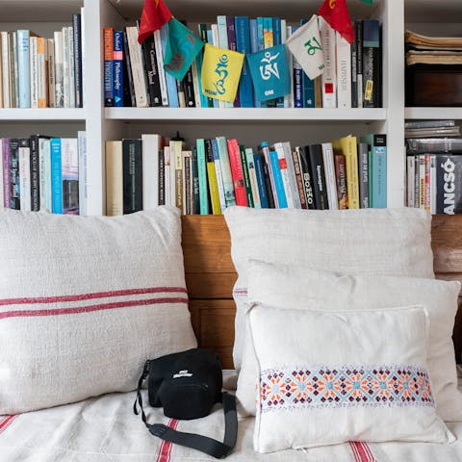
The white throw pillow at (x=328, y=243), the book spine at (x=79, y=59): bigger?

The white throw pillow.

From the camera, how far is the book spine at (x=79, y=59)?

About 2.2 m.

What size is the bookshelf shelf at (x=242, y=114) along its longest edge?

About 0.7 m.

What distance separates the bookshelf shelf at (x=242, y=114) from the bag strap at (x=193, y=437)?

About 0.9 m.

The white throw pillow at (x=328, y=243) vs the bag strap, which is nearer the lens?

The bag strap.

